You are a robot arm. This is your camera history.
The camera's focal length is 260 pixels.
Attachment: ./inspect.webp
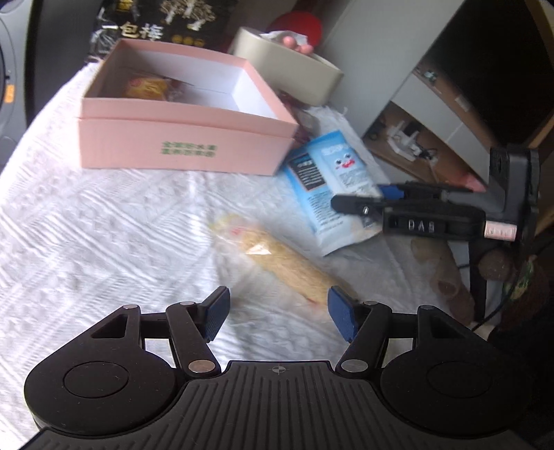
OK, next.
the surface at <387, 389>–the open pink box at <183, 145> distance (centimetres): 21.7
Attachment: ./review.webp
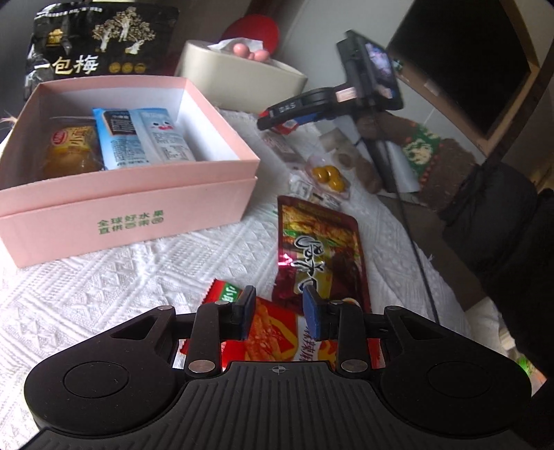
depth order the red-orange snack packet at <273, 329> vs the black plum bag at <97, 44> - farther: black plum bag
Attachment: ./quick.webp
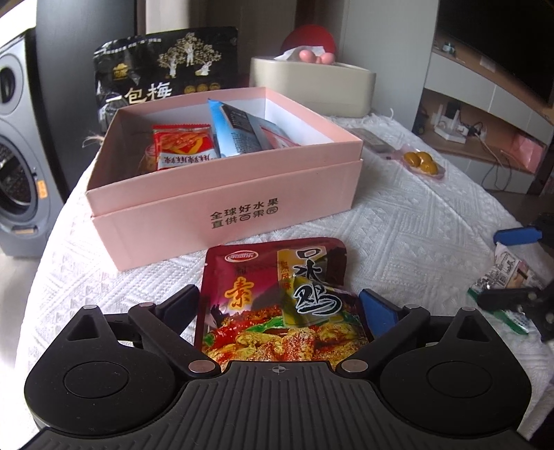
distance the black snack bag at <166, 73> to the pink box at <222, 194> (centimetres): 30.9
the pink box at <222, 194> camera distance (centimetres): 15.8
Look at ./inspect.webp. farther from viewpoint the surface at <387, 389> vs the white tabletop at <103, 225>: white tabletop at <103, 225>
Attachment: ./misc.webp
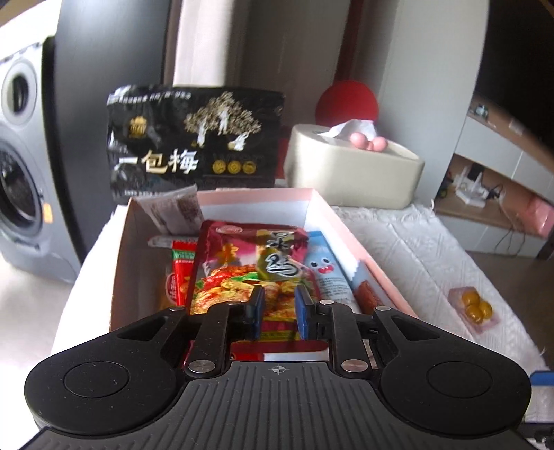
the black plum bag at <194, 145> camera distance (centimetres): 31.5
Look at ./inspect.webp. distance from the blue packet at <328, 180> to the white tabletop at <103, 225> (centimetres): 21.4
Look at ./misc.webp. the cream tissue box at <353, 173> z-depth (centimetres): 36.5
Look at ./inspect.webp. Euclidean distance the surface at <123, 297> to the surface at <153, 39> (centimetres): 41.1
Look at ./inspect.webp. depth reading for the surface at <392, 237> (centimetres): 32.3
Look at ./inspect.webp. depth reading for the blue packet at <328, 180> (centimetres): 26.4
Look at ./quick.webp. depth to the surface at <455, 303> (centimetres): 15.6
